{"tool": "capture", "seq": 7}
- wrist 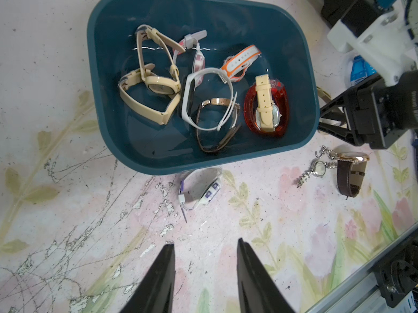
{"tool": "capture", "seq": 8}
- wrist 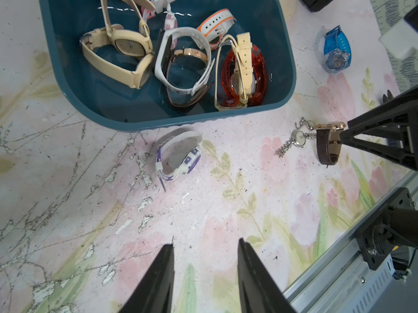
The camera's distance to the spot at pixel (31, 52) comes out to 17.3 centimetres.
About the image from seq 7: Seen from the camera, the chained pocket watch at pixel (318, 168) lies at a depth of 29.6 centimetres.
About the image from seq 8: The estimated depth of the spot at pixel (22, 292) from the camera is 15.6 centimetres.
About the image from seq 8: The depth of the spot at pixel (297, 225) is 28.6 centimetres.
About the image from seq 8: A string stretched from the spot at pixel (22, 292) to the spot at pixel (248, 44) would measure 31.3 centimetres.
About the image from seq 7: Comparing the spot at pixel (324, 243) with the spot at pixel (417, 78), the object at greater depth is the spot at pixel (324, 243).
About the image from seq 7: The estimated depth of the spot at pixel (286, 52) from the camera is 24.4 centimetres.
